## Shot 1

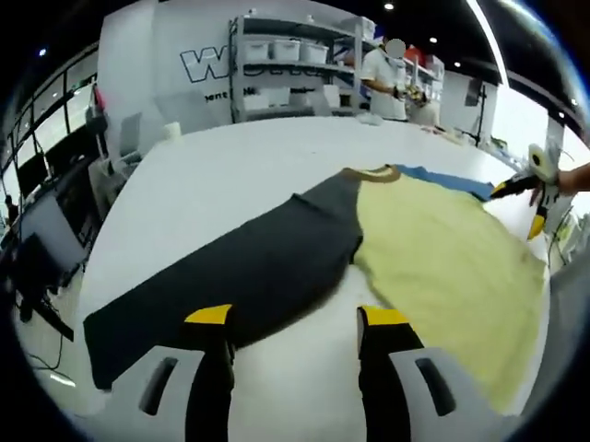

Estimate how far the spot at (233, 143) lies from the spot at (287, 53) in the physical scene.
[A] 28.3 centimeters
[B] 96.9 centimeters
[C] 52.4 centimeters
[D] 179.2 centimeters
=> D
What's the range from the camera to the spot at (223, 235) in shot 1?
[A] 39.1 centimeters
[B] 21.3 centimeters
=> B
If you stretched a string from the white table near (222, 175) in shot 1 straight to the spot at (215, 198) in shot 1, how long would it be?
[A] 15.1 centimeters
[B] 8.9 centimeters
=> B
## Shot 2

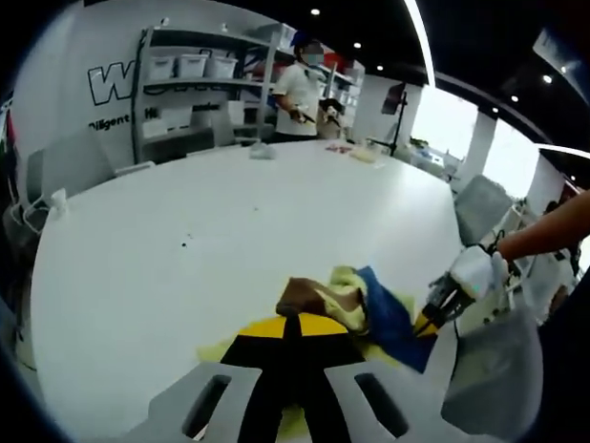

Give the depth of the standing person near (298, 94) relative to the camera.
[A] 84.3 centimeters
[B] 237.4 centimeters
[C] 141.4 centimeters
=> C
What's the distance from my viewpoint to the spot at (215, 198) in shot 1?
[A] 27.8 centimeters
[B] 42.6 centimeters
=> A
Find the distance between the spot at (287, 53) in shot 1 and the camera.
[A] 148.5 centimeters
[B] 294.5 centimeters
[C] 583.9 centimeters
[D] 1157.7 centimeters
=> A
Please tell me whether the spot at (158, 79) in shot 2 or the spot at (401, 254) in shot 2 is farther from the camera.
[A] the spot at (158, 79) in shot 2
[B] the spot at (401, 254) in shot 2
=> A
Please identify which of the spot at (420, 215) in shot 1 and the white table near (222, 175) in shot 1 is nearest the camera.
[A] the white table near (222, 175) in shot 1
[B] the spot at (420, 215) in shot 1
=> B
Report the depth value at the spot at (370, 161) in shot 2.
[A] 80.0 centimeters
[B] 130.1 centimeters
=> B
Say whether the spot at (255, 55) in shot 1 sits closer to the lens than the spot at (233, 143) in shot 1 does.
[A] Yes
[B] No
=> B
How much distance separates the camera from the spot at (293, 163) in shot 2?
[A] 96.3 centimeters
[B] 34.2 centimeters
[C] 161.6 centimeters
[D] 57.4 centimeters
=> A
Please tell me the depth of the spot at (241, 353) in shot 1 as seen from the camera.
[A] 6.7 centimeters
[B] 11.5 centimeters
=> B
